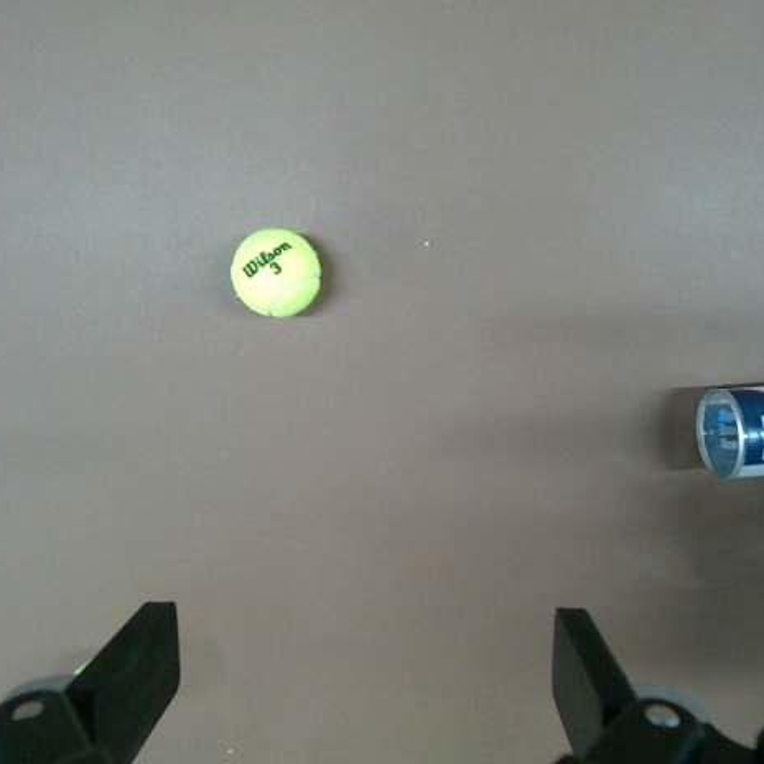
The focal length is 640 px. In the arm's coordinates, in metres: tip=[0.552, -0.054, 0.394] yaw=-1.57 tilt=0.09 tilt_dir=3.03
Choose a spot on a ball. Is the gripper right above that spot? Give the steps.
Ball: at (275, 272)
Where the gripper would land: (399, 393)
Offset right in the picture ≈ -0.089 m
Offset up in the picture ≈ 0.104 m
Picture right, in the arm's axes = (cos(yaw), sin(yaw)) = (cos(-1.57), sin(-1.57)) = (0.001, -1.000)
Picture up, in the arm's axes = (-sin(yaw), cos(yaw)) = (1.000, 0.001)
Move = offset right × picture right + offset up × picture up = -0.089 × (0.001, -1.000) + 0.104 × (1.000, 0.001) = (0.104, 0.089) m
Goal = tip + move = (0.552, -0.054) + (0.104, 0.089) = (0.656, 0.035) m
Length of the move = √(0.104² + 0.089²) = 0.137 m
Lined up (within 0.02 m)? 0.137 ≥ 0.02, so no
